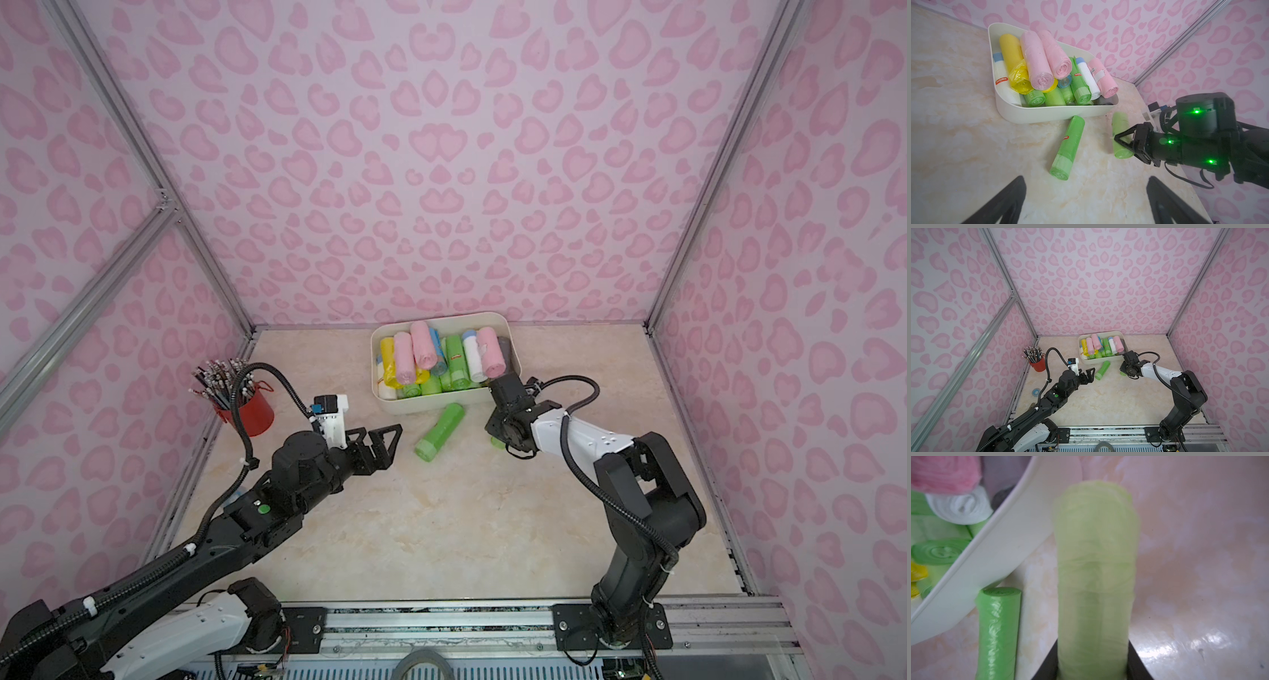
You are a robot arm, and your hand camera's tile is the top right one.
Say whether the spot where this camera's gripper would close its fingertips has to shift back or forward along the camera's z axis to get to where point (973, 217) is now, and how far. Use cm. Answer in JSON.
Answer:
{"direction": "back", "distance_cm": 3.5}

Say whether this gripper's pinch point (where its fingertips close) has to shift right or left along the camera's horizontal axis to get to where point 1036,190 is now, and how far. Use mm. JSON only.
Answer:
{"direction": "left", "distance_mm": 95}

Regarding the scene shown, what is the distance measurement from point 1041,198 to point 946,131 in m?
0.20

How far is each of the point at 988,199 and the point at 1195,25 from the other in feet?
3.14

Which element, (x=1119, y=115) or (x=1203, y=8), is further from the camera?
(x=1203, y=8)

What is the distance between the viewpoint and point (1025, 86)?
0.29 meters

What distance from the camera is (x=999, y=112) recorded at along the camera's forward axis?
0.26 metres

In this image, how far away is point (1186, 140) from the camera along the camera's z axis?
0.21 meters

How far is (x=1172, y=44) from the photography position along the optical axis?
2.229 feet

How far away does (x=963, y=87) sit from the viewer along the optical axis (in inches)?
10.50

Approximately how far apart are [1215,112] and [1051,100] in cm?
30.9

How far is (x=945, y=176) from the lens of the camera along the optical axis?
188mm

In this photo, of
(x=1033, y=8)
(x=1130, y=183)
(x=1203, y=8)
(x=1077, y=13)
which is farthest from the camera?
(x=1203, y=8)

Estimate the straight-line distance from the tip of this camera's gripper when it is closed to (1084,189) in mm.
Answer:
226

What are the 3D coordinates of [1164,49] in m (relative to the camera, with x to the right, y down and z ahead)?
(0.433, -0.323, 0.696)

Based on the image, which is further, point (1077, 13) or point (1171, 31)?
point (1171, 31)

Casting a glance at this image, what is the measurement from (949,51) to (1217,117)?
0.54 metres

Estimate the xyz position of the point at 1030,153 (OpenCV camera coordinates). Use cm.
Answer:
(-12.0, 8.4, 26.7)

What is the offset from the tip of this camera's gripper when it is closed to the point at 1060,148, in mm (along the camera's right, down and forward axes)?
(-57, 26, 180)

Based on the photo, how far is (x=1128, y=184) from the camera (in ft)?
1.20

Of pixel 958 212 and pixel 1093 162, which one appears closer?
pixel 958 212

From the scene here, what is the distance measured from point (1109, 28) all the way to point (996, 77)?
455mm

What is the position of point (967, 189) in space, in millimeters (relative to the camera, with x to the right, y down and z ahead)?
(-183, 113, 193)

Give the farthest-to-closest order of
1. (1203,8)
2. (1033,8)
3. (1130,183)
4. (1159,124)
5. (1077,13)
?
(1203,8) > (1077,13) > (1033,8) > (1130,183) > (1159,124)

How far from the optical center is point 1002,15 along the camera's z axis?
393 mm

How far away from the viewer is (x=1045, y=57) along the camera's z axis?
275 millimetres

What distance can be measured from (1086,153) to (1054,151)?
9.2cm
